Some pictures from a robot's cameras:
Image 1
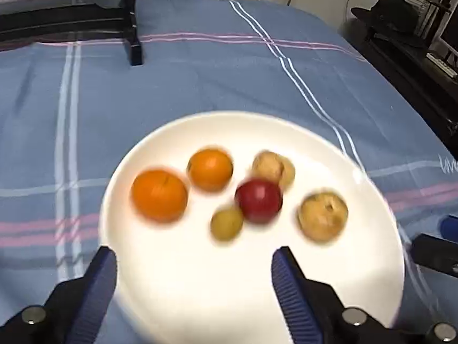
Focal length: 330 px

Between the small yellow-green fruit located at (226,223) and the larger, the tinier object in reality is the small yellow-green fruit.
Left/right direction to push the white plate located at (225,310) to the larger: right.
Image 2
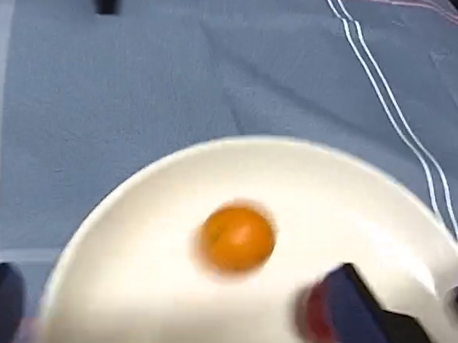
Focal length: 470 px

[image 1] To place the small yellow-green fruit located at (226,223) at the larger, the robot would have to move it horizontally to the right in the image.
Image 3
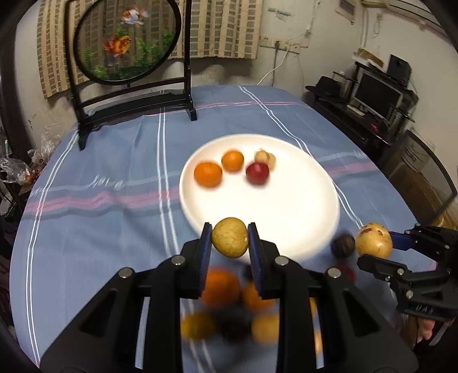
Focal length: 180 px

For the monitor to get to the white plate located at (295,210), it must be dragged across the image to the left.
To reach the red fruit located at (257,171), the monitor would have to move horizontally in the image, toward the left.
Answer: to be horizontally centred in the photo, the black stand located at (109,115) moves right.
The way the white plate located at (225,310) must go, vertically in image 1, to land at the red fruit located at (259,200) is up.
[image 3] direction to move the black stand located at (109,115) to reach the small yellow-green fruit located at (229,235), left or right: right
